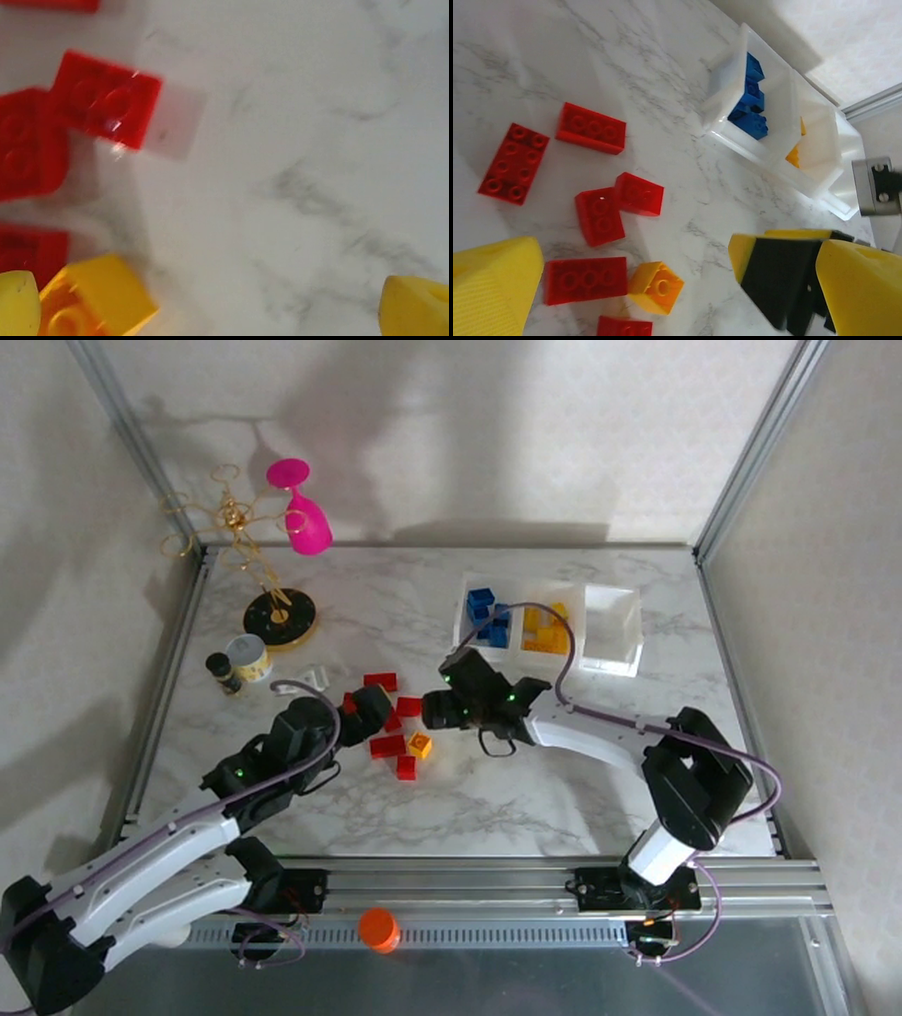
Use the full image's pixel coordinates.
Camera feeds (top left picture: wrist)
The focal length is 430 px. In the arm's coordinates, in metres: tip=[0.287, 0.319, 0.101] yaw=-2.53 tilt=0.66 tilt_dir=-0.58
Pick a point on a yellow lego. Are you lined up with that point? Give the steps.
Yellow lego: at (81, 318)
Going straight down, the gripper lands at: (270, 256)
Gap right in the picture ≈ -0.062 m
Gap up in the picture ≈ -0.020 m
Picture right, in the arm's axes = (cos(yaw), sin(yaw)) = (cos(-2.53), sin(-2.53)) = (-0.819, -0.574)
Picture up, in the arm's axes = (-sin(yaw), cos(yaw)) = (0.574, -0.819)
Move = gap right * picture right + gap up * picture up = -0.062 * (-0.819, -0.574) + (-0.020) * (0.574, -0.819) = (0.039, 0.052) m
New position = tip + move = (0.287, 0.319) + (0.039, 0.052) = (0.326, 0.371) m
Length of the move = sqrt(0.039^2 + 0.052^2) = 0.065 m
Lined up (within 0.02 m)? 0.065 >= 0.02, so no
